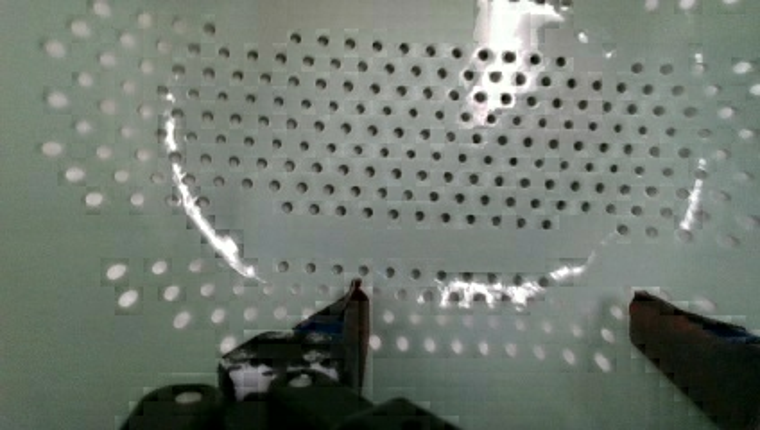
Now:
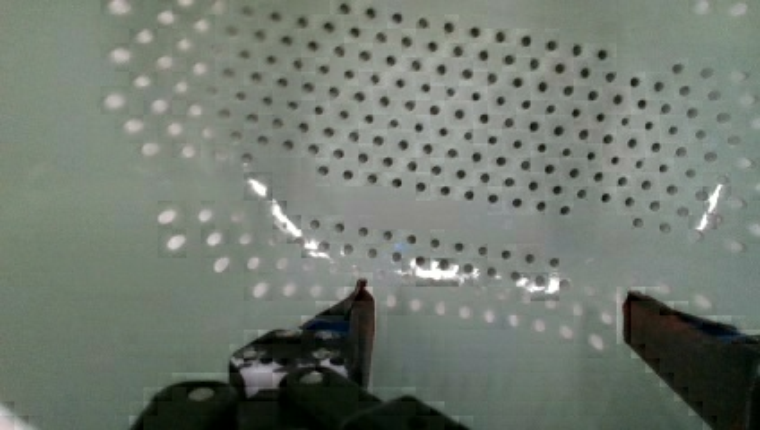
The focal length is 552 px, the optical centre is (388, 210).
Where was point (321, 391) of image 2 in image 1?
on the gripper
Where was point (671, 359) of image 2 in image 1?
on the gripper
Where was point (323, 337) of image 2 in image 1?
on the gripper
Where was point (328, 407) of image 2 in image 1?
on the gripper
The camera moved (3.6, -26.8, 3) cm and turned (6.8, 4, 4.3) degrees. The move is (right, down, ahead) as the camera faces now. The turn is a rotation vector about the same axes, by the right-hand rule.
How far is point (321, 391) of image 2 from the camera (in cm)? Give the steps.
Match in image 1: it moves with the camera, so can't triangulate
Estimated depth: about 10.0 cm
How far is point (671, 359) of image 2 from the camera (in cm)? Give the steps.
Match in image 1: it moves with the camera, so can't triangulate
Estimated depth: about 14.7 cm
